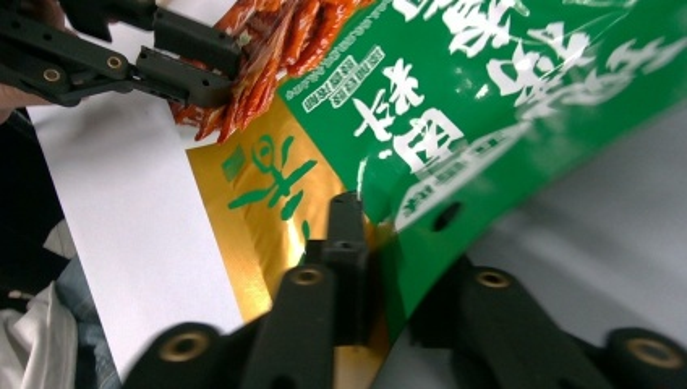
Let me know the depth of the surface at [140, 145]. -> Around 21.1 centimetres
Work out how far the surface at [592, 287] is from the camera's viewpoint. -> Around 8.5 centimetres
Say the depth of the surface at [154, 106]. -> Around 21.9 centimetres
From the camera, how far is the surface at [23, 47]? -> Around 14.8 centimetres
From where this photo was taken, how far away is the surface at [174, 302]? -> Around 14.8 centimetres
the surface at [297, 117] further than 20 centimetres from cam -> No
Say whether the surface at [587, 208] is located less than 4 centimetres from the camera that shot this. -> No
Straight-line distance, the surface at [587, 208] to the surface at [297, 117]? -> Around 10.3 centimetres
